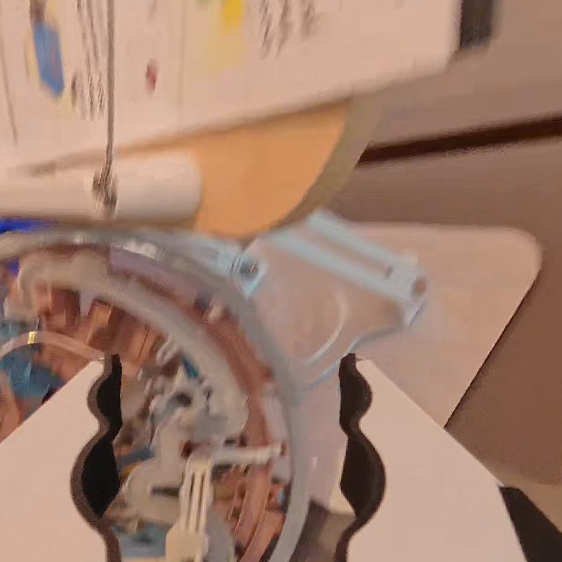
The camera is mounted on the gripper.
Q: Guess how far the flat white base plate at pixel (501, 295) is from the lens.
A: 29.2 cm
Q: 60 cm — is the point at (1, 295) closer than that to the camera?
A: yes
Q: Would you say the point at (268, 526) sits under 40 cm away from the camera?
A: yes
Q: Check whether the point at (251, 6) lies at a greater depth than the point at (160, 327).
A: no
Q: Which is nearer in depth, the point at (221, 151) or the point at (240, 533)?
A: the point at (221, 151)
Q: Range to the point at (328, 497)?
A: 26.3 cm
Q: Distance of the flat white base plate at pixel (501, 295) relative to the point at (328, 497)?
A: 12.8 cm
Q: Can you measure the point at (1, 295) to the point at (160, 327)?
A: 7.9 cm
